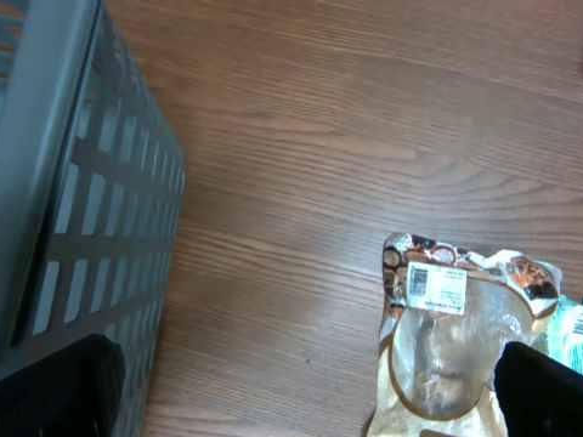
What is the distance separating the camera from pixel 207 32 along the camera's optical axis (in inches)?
15.60

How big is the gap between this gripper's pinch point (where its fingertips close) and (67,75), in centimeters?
9.9

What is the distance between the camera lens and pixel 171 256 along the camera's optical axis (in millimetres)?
376

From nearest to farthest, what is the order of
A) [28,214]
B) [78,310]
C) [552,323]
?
1. [28,214]
2. [78,310]
3. [552,323]

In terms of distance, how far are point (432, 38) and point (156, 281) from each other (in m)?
0.35

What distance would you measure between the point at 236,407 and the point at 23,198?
1.027ft

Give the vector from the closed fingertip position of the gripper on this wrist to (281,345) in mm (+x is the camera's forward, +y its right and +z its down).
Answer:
(272, -12, 84)

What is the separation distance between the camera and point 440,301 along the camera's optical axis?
1.085ft

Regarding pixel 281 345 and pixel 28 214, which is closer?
pixel 28 214

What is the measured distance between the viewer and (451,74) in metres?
0.39

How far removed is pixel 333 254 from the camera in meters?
0.37

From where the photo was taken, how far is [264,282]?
1.223ft

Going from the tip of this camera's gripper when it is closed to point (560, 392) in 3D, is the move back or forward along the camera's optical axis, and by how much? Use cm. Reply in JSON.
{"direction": "back", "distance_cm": 2.5}

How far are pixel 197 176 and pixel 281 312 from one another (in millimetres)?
152

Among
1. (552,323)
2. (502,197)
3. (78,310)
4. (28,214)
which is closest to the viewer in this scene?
(28,214)

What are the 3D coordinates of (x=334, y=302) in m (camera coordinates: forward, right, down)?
(0.369, 0.041, 0.079)

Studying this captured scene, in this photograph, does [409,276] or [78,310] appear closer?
[78,310]

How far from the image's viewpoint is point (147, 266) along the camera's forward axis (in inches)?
10.46

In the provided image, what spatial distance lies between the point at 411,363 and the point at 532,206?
0.630 ft

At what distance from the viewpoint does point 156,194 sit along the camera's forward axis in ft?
0.86

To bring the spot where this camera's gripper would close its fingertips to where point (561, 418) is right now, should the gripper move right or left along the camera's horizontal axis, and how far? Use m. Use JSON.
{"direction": "right", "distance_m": 0.048}

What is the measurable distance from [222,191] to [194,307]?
113mm

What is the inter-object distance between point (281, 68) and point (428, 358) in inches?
11.99

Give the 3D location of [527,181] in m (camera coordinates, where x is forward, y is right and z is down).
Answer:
(0.375, 0.231, -0.036)

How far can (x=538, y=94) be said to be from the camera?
38.3 centimetres

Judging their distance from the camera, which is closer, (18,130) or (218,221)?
(18,130)

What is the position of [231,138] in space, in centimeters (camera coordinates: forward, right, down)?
(38.6, -5.8, -7.7)
